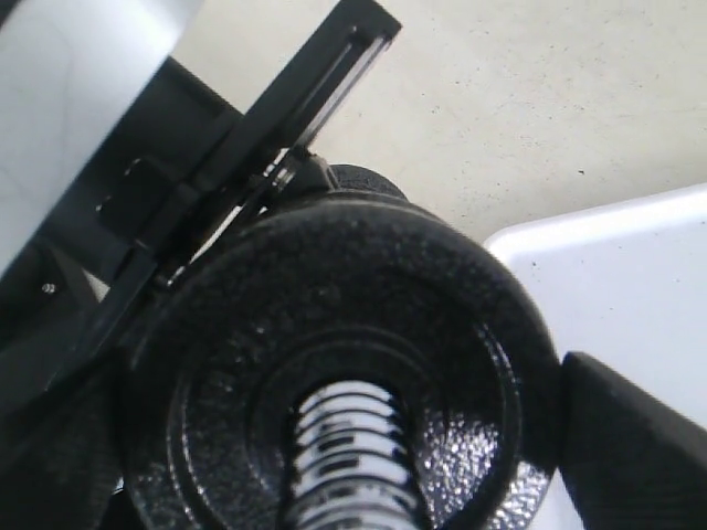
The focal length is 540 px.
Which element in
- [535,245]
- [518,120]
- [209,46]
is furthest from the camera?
[209,46]

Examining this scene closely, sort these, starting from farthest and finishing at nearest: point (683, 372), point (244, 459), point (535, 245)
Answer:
point (535, 245)
point (683, 372)
point (244, 459)

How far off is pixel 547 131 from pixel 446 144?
0.226ft

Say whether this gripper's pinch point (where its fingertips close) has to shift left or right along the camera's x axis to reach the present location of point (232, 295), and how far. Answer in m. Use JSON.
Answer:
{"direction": "left", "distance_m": 0.020}

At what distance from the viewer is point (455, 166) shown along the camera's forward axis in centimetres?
39.2

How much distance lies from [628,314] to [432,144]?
174 mm

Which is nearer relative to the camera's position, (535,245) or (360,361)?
(360,361)

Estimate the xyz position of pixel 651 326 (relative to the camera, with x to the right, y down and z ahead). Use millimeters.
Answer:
(174, 49, 319)

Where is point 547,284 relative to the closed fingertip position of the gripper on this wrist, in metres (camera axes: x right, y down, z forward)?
(0.124, -0.005, 0.225)

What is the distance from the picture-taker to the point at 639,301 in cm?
32.5

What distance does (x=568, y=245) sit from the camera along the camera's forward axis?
345 mm

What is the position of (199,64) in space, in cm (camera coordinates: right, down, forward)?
(-14.2, -16.4, 50.9)

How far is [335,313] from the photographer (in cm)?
9.5

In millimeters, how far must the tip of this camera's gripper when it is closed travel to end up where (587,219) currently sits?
268

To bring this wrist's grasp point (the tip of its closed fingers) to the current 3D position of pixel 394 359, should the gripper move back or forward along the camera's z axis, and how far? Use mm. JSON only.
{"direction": "back", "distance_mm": 25}

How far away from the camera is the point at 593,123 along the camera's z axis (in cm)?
36.7

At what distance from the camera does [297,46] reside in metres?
0.477

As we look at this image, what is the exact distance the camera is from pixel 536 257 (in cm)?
35.1

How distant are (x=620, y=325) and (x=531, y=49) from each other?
205 mm

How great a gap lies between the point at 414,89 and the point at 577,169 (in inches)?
5.35

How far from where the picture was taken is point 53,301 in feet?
1.440

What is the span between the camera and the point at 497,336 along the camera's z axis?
0.324 ft

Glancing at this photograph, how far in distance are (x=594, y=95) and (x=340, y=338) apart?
344mm

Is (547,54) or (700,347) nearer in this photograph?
(700,347)

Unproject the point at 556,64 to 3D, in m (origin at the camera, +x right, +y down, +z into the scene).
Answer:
(0.145, -0.125, 0.389)

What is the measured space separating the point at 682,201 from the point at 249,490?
1.103ft

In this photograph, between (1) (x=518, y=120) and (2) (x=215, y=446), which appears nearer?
(2) (x=215, y=446)
